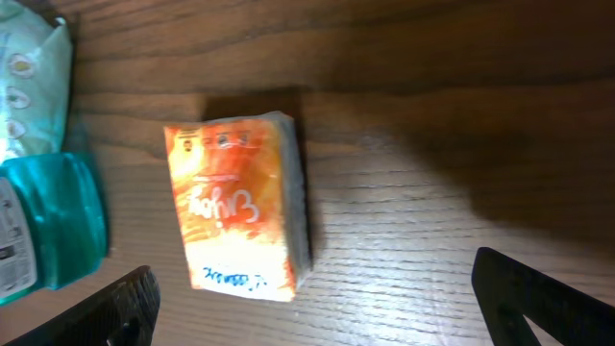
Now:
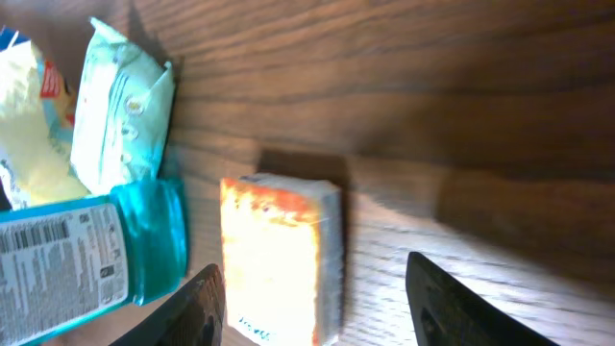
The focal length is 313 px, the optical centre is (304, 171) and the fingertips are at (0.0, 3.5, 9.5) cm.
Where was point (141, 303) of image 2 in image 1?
[55, 287]
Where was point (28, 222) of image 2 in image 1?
out of view
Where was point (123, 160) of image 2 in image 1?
[14, 133]
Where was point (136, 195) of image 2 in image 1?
[37, 169]
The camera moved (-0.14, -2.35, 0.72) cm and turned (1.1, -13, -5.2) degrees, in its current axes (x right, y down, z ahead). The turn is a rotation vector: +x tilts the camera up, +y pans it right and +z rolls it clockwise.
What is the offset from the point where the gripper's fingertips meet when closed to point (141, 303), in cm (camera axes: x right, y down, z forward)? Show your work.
In image 1: (55, 287)
Lens distortion: small
Corrected for the turn = (55, 287) rotated by (-1.1, 13, 5.2) degrees = (146, 260)
Shift in y = 260 − 303 = -43 px
Pixels from centre = 260 − 171 = 89 px
Depth = (focal length × move down − pixels from centre × move ahead) / shift = (313 × (-2.35) − 89 × 0.72) / (-43) = (-735.55 − 64.08) / (-43) = -799.63 / (-43) = 18.6 cm
Right of the camera = (x − centre x) × depth / focal length = (141 − 304) × 18.6 / 313 = -9.7 cm
Down from the camera = (y − centre y) × depth / focal length = (303 − 171) × 18.6 / 313 = 7.8 cm
From the fingertips = (right, down, depth) − fingertips = (-9.7, 7.8, 18.6) − (0.0, 3.5, 9.5) = (-9.7, 4.3, 9.1) cm
Between the fingers? no
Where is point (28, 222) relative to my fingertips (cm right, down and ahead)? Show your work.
In image 1: out of view, so can't triangulate
Depth ≈ 14.5 cm
Right of the camera ≈ -13.0 cm
Down from the camera ≈ 2.4 cm
From the fingertips = (right, down, depth) − fingertips = (-13.0, 2.4, 14.5) − (0.0, 3.5, 9.5) = (-13.0, -1.1, 5.0) cm
Between the fingers? no
